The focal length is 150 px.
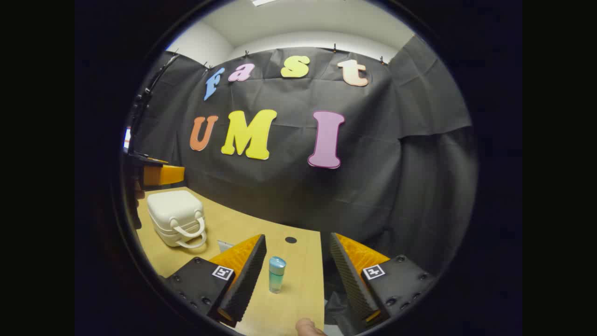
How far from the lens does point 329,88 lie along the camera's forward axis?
0.670 m

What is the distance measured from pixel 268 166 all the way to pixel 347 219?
1.681 feet

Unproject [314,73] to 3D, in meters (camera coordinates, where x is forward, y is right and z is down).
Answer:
(0.671, 0.100, -0.715)

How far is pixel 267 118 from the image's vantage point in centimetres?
74.4

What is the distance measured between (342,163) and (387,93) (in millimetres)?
562

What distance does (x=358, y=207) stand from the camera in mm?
726

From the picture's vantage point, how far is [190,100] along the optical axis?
0.869 m

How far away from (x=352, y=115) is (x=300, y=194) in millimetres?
529

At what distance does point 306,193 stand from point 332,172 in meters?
0.174

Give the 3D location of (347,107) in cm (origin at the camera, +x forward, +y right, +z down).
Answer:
(66.6, 25.6, -43.3)

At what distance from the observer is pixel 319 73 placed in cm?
66.9

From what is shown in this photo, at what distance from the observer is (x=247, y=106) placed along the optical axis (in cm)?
75.9

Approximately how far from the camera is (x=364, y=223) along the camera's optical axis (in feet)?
2.414

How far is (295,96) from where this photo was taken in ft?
2.332

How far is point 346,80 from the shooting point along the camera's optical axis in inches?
25.56

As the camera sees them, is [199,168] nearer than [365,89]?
No

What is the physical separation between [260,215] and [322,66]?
1066 mm

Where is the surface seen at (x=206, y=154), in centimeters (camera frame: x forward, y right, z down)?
(83.1, -57.0, -19.7)

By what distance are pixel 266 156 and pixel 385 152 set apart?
1.998ft
